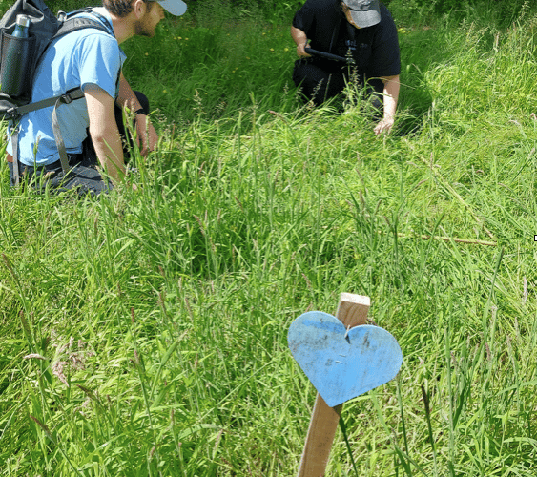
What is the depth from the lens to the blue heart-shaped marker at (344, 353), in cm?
105.9
